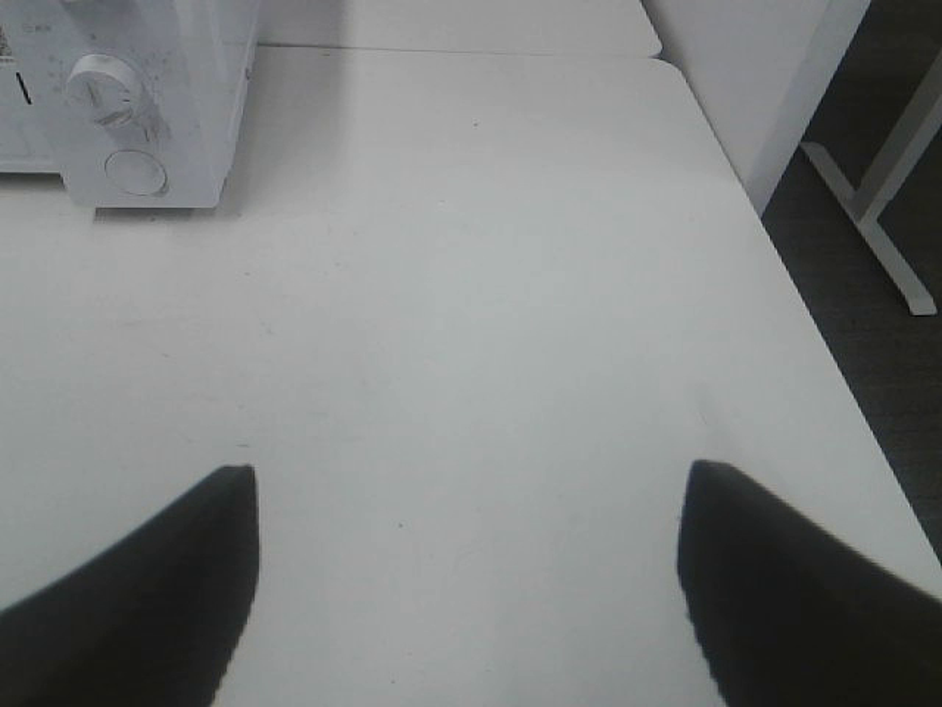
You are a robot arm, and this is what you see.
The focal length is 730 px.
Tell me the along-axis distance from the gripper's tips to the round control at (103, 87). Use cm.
The approach depth from the fingertips to the round control at (103, 87) is about 33.8 cm.
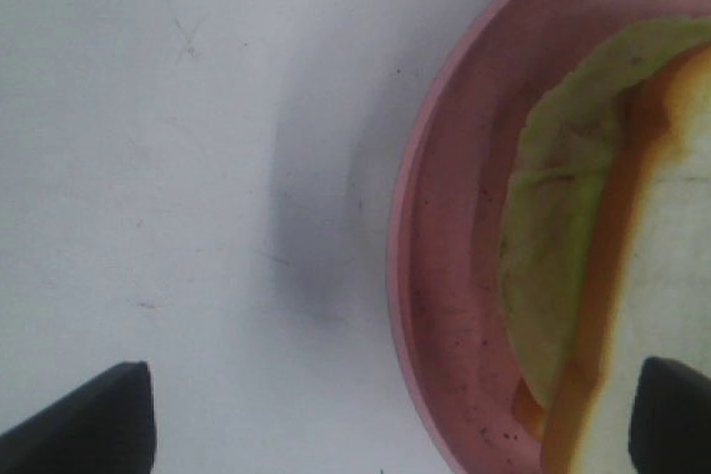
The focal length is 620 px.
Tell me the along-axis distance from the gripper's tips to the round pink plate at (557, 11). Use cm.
The approach depth from the fingertips to the round pink plate at (557, 11) is about 9.9 cm.
